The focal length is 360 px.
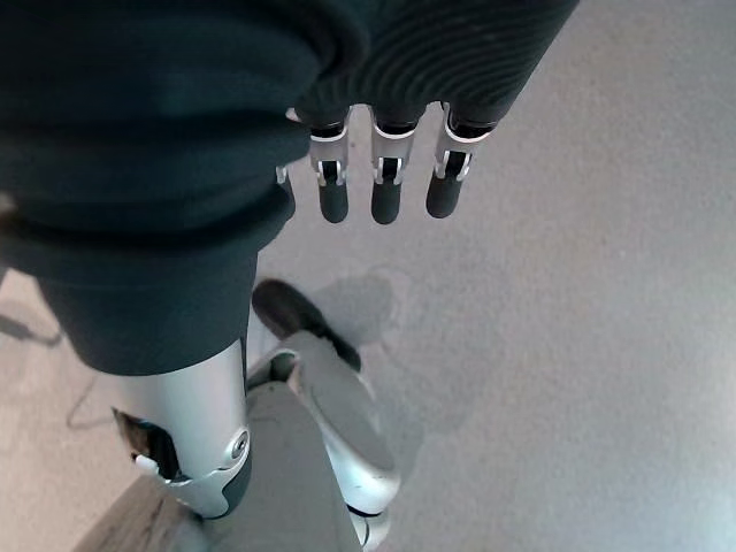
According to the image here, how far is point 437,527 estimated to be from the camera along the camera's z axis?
51.6 centimetres

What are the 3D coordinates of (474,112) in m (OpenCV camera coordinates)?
(0.039, -0.057, 0.114)

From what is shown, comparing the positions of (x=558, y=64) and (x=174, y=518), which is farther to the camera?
(x=558, y=64)

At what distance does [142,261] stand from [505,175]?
591 mm

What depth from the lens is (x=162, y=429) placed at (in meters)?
0.089

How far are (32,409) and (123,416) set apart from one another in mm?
644

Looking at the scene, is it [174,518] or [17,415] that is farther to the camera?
[17,415]

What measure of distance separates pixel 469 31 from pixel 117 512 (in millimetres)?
182

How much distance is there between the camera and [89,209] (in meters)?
0.056

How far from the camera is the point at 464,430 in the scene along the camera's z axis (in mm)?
526

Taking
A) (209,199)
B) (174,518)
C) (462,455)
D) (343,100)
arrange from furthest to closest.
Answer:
1. (462,455)
2. (174,518)
3. (343,100)
4. (209,199)

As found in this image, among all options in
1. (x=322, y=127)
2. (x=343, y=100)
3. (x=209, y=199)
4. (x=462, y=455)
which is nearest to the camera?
(x=209, y=199)

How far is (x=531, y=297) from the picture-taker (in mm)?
540

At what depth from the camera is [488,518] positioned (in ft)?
1.688

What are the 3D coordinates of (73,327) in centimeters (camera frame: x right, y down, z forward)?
(-5.3, 0.7, 6.9)

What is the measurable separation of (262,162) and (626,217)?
0.652m

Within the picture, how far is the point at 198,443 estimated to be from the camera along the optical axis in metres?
0.097

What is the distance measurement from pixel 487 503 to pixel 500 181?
472 millimetres

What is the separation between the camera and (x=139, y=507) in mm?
128

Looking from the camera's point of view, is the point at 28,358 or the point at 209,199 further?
the point at 28,358

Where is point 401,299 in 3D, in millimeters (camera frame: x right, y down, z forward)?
(78, 10, 546)

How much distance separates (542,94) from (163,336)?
2.205ft

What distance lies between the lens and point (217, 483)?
11.0cm
